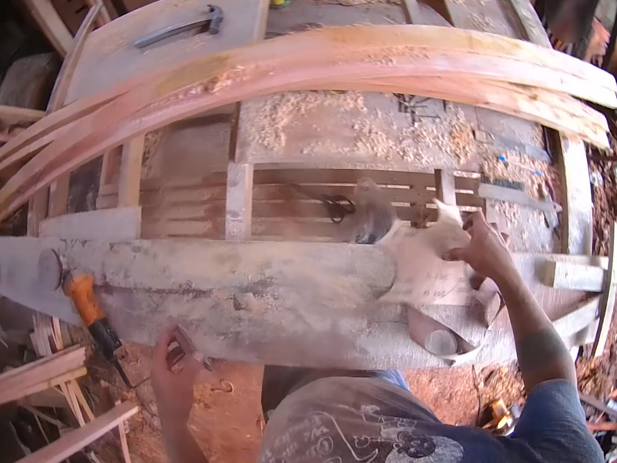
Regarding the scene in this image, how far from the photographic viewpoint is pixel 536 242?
487 millimetres

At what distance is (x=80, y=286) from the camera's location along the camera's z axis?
1.357ft

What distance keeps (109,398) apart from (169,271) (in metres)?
1.625

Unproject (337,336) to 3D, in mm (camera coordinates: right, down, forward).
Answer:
(50, 181, 457)

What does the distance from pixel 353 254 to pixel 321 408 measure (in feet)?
0.826

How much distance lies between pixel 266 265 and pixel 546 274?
0.594m

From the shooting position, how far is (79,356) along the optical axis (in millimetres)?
1276

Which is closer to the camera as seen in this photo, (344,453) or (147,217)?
(344,453)

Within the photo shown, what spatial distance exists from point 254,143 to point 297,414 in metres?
0.475

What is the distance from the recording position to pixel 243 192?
0.534 meters

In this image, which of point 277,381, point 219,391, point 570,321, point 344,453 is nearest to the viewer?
point 344,453

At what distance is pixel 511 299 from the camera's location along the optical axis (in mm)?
321

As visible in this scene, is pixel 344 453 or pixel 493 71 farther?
pixel 493 71

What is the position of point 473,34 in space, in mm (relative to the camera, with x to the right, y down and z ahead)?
(315, -393, 369)

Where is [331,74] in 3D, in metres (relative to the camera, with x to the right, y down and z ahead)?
(0.039, -0.273, 0.427)

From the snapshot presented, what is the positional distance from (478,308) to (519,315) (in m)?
0.141

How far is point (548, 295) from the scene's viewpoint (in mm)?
437

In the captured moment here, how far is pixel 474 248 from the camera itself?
38.4 cm

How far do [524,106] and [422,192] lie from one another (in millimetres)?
456

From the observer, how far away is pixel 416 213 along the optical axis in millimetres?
846

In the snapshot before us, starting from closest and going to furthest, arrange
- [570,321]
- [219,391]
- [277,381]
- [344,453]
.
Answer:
[344,453]
[570,321]
[277,381]
[219,391]

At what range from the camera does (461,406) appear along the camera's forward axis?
1.195 meters

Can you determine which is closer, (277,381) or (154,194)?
(277,381)
